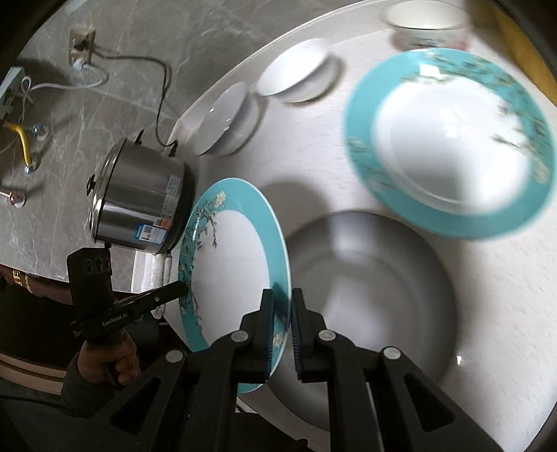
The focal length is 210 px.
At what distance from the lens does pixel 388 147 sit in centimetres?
16.2

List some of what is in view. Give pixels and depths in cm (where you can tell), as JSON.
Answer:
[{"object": "blossom plate", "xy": [229, 257]}, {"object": "steel pot", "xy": [139, 201], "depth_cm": 33.8}]

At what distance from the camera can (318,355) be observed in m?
0.071

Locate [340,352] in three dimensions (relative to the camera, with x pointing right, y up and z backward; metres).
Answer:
(0.022, -0.039, -0.066)

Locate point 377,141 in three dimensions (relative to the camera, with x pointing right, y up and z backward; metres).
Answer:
(0.091, 0.092, -0.167)

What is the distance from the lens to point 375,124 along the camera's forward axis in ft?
0.557

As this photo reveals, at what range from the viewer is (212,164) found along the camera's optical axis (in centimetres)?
41.0

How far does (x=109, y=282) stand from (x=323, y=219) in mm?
279

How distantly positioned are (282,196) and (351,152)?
11.1 cm

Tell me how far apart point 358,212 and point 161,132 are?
670mm

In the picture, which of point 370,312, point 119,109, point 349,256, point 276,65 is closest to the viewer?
point 370,312

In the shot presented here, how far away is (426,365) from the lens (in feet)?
0.368

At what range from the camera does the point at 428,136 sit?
141mm

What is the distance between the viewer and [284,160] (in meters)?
0.263

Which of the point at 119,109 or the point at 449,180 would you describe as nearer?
the point at 449,180

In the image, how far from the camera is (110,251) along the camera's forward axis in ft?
1.576

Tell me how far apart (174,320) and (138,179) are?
29.9 cm

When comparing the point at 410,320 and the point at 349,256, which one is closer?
the point at 410,320
